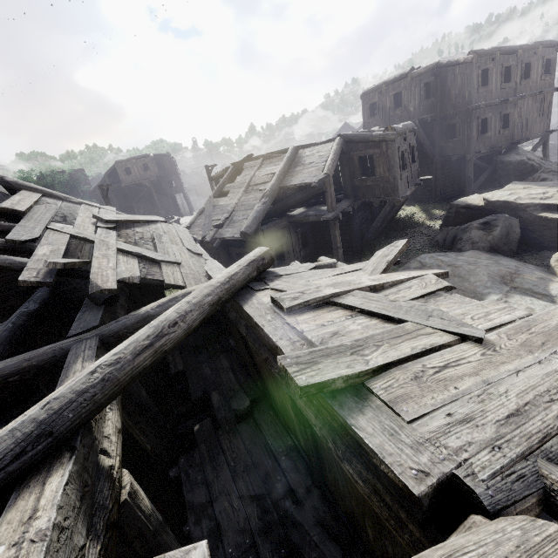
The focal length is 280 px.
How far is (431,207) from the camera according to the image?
778 inches

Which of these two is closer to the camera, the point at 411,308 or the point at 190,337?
the point at 411,308

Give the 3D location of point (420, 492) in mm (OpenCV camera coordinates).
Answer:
(801, 1206, 1578)

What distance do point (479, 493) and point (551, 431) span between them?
33.0 inches

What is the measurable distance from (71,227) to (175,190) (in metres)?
38.9

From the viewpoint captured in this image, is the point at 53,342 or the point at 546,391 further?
the point at 53,342

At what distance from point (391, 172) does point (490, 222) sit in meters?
4.49

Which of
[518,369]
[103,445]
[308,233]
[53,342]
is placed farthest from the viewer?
[308,233]

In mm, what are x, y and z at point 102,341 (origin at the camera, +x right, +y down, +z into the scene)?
(-2798, 988, 4422)

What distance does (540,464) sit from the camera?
1.72 metres

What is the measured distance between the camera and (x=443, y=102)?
61.3ft

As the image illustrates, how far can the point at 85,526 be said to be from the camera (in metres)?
2.19

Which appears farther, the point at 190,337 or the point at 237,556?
the point at 190,337

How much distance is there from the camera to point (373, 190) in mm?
13383

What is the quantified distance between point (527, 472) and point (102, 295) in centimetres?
637

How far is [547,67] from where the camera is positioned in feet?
64.7

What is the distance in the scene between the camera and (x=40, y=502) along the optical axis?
2.06 m

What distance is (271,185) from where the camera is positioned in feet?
41.9

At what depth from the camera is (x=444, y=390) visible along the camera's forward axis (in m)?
2.27

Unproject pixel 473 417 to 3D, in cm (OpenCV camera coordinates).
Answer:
(141, 100, 202)

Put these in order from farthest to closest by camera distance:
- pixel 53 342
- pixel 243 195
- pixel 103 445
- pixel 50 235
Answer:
pixel 243 195, pixel 53 342, pixel 50 235, pixel 103 445

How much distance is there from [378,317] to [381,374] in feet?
3.85

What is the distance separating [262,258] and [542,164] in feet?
71.2
